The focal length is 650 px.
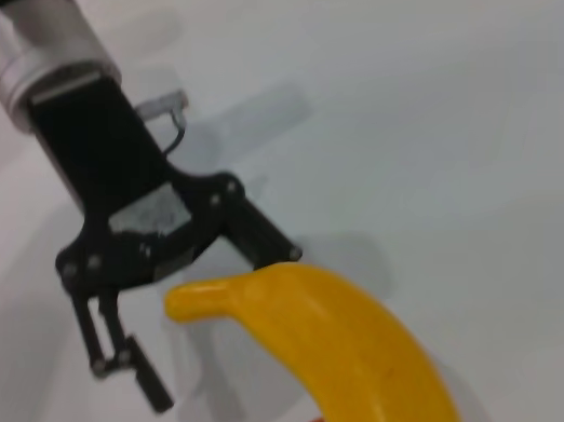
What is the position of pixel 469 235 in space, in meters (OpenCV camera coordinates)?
(0.106, 0.014, 0.375)

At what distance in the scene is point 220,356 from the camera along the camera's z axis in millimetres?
354

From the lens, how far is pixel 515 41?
0.479 meters

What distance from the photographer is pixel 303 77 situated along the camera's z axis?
19.66 inches

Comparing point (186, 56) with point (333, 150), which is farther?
point (186, 56)

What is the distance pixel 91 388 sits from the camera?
1.172ft

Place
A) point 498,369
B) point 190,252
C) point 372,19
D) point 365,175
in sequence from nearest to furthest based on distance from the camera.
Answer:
point 190,252
point 498,369
point 365,175
point 372,19

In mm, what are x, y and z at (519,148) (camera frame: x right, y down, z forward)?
(147, -39, 412)

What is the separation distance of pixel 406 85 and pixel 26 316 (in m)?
0.298

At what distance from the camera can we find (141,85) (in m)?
0.533

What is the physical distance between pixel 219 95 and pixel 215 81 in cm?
1.9

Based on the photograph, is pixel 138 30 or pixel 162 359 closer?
pixel 162 359

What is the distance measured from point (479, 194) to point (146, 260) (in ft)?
0.757

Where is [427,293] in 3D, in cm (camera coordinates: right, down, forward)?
(7.8, 4.4, 35.5)

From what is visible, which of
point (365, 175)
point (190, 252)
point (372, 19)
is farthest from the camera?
point (372, 19)

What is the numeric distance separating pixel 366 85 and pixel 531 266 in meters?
0.187

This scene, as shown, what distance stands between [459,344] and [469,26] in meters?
0.272

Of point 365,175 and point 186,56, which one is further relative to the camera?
point 186,56

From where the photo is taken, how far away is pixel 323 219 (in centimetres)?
40.4

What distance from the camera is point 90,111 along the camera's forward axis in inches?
10.56

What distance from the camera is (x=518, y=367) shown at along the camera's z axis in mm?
319

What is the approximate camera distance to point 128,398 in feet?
1.143

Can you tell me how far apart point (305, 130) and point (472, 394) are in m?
0.218
